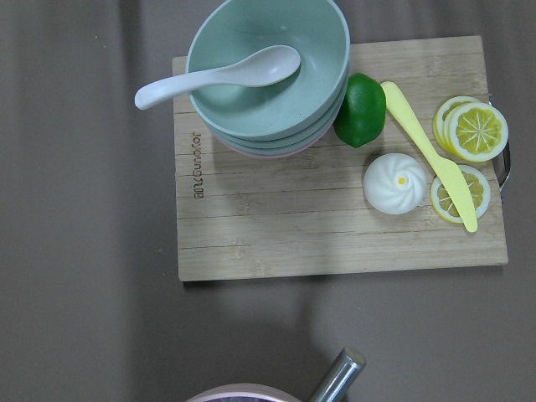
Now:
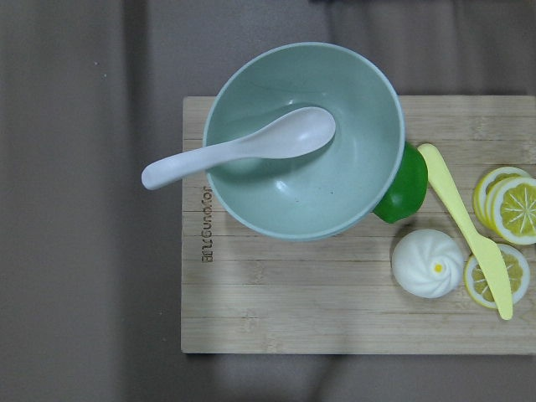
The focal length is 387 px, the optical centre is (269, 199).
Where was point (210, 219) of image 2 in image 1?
[200, 160]
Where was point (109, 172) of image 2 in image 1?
[110, 128]
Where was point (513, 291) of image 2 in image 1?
[476, 206]
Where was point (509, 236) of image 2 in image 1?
[466, 155]
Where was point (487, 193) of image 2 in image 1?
[444, 119]
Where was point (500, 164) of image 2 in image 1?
[454, 95]
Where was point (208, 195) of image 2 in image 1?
[197, 139]
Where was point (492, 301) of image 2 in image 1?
[457, 216]
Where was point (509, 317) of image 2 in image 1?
[475, 230]
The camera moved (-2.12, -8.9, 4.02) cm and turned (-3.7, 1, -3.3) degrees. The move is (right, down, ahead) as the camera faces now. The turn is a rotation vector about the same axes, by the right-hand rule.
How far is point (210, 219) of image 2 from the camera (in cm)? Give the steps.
Match in image 1: (200, 160)
Lens distortion: small
With the camera's turn undone = (200, 160) rotated by (3.7, -1, 3.3) degrees = (195, 130)
Parallax in y = 130 - 219 = -89 px
Pixels from centre = 130 - 199 = -69 px
Depth = (focal length * move down - pixels from centre * move ahead) / parallax = (387 * (-8.9) - (-69) * 4.02) / (-89) = (-3444.3 - (-277.38)) / (-89) = -3166.92 / (-89) = 35.6 cm
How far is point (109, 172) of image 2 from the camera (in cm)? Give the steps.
Match in image 1: (110, 128)
Lens distortion: small
With the camera's turn undone = (110, 128) rotated by (3.7, -1, 3.3) degrees = (105, 92)
Parallax in y = 92 - 172 = -80 px
Pixels from centre = 92 - 199 = -107 px
Depth = (focal length * move down - pixels from centre * move ahead) / parallax = (387 * (-8.9) - (-107) * 4.02) / (-80) = (-3444.3 - (-430.14)) / (-80) = -3014.16 / (-80) = 37.7 cm
